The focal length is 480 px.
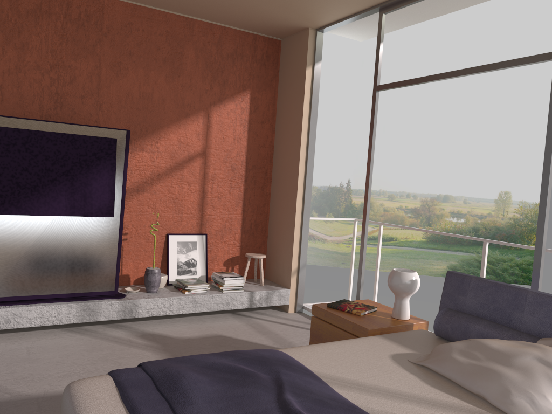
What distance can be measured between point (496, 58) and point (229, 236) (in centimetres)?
1948

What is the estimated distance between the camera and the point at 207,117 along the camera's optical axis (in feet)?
17.4

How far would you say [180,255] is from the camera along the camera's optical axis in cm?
521

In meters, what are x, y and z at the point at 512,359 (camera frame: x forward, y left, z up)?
(2.17, -1.08, -0.69)

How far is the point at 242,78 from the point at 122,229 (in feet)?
7.25

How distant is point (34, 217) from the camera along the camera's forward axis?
4.10 meters

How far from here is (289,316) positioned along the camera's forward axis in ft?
17.2

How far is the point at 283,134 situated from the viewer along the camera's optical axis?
220 inches

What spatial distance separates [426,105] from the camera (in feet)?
69.8

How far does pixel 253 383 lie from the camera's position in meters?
2.04

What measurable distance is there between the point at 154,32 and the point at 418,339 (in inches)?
154

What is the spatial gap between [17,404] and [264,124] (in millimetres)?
3803

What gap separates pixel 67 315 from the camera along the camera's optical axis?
164 inches

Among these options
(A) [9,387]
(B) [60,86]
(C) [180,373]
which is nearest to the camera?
(C) [180,373]

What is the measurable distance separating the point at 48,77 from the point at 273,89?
244 centimetres

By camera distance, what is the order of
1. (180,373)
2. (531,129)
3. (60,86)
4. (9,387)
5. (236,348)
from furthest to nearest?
(531,129), (60,86), (236,348), (9,387), (180,373)

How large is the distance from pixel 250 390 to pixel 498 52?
22422 millimetres

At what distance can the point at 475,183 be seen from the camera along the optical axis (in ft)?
69.3

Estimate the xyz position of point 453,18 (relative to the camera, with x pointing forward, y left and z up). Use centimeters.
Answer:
(2095, -776, 828)

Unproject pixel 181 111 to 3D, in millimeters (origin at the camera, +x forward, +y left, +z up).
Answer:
(5145, 1018, 1024)

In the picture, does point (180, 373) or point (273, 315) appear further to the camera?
point (273, 315)

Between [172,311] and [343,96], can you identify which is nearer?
[172,311]
